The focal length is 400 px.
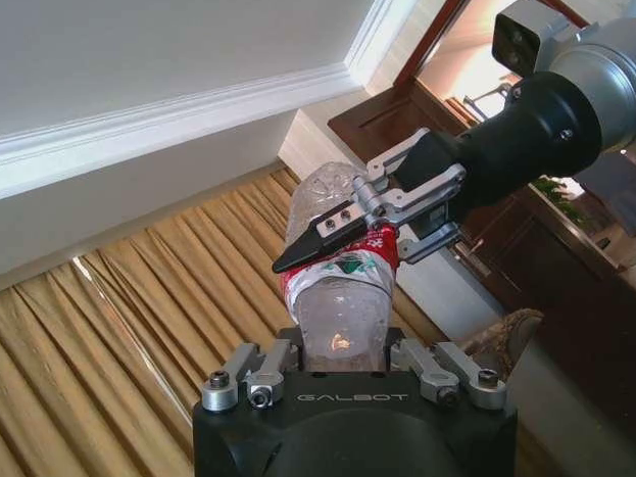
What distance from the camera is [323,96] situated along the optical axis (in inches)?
106.53

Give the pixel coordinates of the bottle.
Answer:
(338, 301)

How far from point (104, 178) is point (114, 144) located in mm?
159

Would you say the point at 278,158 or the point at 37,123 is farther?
the point at 278,158

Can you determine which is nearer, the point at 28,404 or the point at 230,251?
the point at 28,404

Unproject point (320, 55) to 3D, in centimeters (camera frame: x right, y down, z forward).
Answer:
(1.3, -124.6, 275.2)

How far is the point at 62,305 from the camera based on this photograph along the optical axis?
6.966 ft

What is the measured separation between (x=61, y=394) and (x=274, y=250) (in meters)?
1.491

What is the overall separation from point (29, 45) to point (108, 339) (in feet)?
4.627

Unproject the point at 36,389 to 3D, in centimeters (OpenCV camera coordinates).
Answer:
(-133.6, 71.7, 188.6)

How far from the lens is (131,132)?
188.5cm

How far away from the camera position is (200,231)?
9.058 feet

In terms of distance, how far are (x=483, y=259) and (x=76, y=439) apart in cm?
220.8

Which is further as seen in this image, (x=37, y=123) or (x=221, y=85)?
(x=221, y=85)

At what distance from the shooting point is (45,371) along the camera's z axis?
193.9cm

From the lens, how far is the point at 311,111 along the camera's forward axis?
8.430ft

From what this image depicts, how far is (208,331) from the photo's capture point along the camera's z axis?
2.403m

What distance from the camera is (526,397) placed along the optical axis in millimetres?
655
